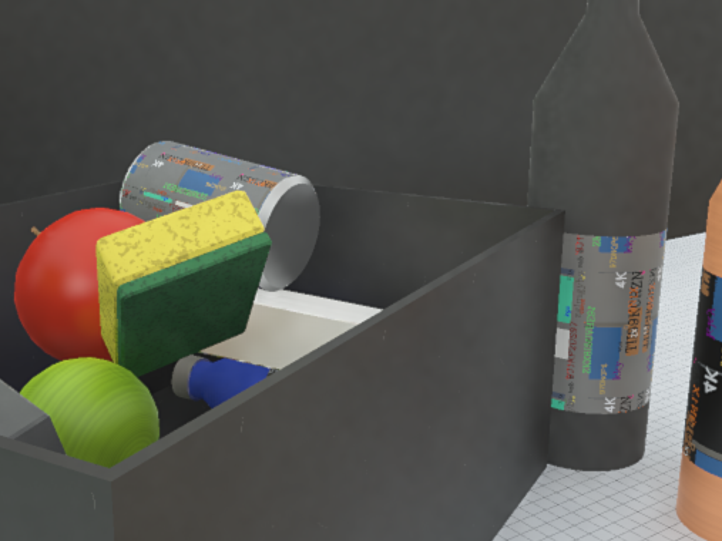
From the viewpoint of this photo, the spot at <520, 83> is 124.7 cm away.
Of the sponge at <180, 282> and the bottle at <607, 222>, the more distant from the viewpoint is the bottle.
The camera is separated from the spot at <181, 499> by 25.5 cm.
